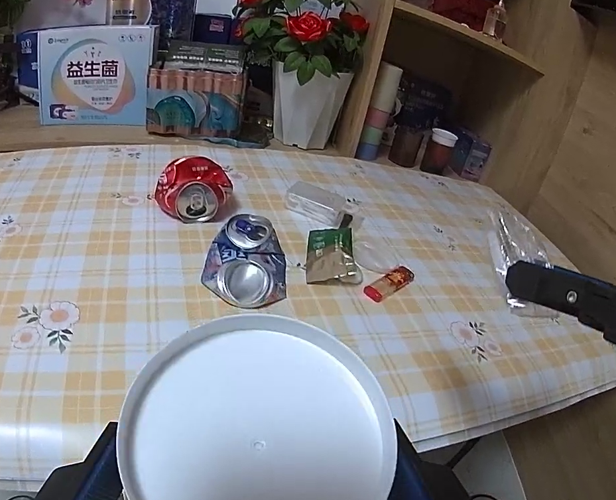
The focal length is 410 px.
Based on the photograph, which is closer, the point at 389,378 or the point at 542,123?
the point at 389,378

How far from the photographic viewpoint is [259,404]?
0.099 m

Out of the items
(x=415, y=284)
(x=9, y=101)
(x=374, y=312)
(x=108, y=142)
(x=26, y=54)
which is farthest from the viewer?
(x=9, y=101)

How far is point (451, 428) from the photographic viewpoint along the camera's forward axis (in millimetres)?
338

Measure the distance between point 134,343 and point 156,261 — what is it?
0.388 feet

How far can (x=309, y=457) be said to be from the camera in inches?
3.60

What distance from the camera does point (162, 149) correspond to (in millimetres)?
674

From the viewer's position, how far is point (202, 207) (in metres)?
0.482

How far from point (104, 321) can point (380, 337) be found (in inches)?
10.42

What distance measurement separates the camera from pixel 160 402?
3.63 inches

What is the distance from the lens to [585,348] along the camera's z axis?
1.633ft

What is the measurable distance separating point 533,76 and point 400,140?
15.72 inches

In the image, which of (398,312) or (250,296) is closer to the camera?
(250,296)

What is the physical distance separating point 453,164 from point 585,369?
73.7 cm

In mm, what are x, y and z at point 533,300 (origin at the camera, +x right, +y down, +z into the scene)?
(112, 20, 179)

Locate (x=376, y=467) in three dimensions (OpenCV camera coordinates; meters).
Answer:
(0.019, 0.054, 0.092)

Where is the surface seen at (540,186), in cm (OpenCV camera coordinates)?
(62.6, -19.2, 96.8)

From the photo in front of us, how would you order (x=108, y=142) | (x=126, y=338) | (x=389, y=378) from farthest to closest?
(x=108, y=142) → (x=389, y=378) → (x=126, y=338)

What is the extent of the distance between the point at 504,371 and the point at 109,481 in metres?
0.427

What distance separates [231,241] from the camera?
0.437 metres

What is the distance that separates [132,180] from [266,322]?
51.9 centimetres

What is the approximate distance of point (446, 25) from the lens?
2.391 ft

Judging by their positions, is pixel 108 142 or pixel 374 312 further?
pixel 108 142
